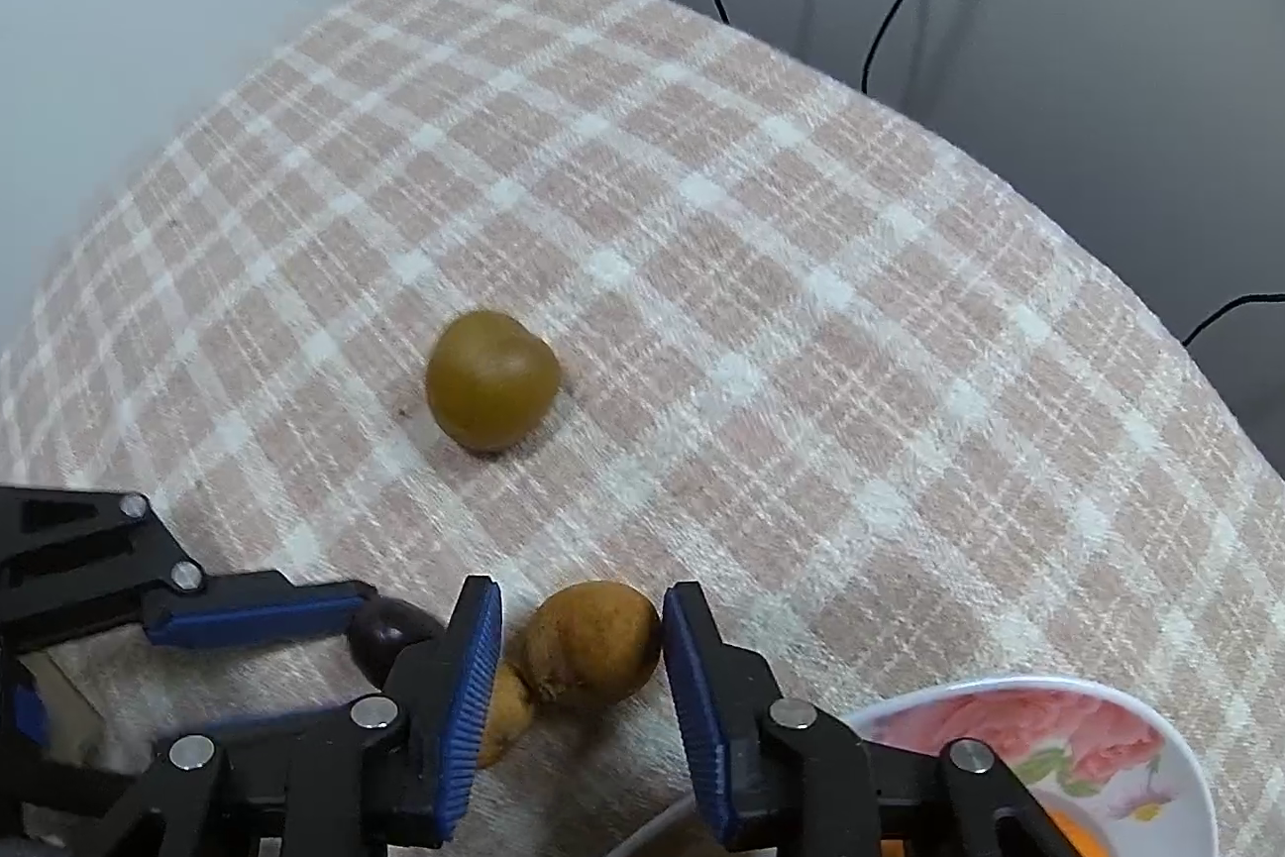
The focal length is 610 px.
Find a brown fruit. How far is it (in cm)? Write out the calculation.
Location: (489, 374)
Edge pixels: (435, 343), (540, 421)
Span in the image = √((540 - 435)² + (421 - 343)²) = 131 px
Physical span ≈ 3.1 cm
Distance = focal length × physical span / span in the image = 610 × 3.1 / 131 = 14.4 cm
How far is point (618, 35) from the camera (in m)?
0.200
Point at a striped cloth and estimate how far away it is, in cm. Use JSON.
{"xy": [853, 396], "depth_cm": 14.2}
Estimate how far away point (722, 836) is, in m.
0.066
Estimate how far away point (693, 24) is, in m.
0.195
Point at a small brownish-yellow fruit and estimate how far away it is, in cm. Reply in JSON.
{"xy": [594, 638], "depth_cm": 11.1}
